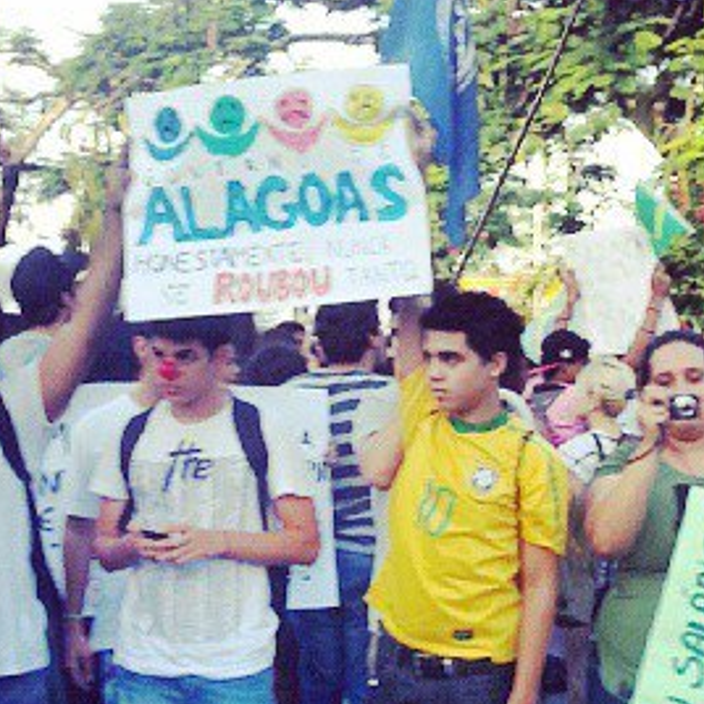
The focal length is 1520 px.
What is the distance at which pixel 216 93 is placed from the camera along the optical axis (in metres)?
4.13

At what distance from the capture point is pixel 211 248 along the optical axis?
13.1 ft

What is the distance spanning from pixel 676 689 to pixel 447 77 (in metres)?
2.00

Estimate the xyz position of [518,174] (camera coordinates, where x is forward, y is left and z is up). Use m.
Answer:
(15.76, -1.71, 1.80)

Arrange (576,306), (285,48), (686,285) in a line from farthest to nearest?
(285,48), (686,285), (576,306)

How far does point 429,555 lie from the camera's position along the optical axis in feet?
12.4

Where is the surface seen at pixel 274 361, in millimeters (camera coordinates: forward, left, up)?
(6463, 326, -42)

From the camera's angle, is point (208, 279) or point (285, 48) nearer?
point (208, 279)

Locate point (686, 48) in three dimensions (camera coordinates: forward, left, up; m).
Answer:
(13.22, -2.87, 2.58)

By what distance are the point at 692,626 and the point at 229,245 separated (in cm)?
153

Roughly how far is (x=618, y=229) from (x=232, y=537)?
139 inches

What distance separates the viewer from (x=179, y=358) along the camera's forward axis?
402 cm

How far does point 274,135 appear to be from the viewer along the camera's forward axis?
13.3 feet

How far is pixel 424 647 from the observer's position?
3.76 metres

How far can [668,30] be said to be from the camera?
533 inches

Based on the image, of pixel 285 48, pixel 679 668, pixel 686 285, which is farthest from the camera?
pixel 285 48

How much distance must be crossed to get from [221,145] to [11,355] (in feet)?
4.57

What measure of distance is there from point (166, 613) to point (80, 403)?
1.27 metres

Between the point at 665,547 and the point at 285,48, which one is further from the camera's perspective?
the point at 285,48

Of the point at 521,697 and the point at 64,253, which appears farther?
the point at 64,253

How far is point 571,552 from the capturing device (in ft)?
17.0

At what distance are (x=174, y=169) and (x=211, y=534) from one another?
3.17 feet

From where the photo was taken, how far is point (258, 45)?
17033 mm
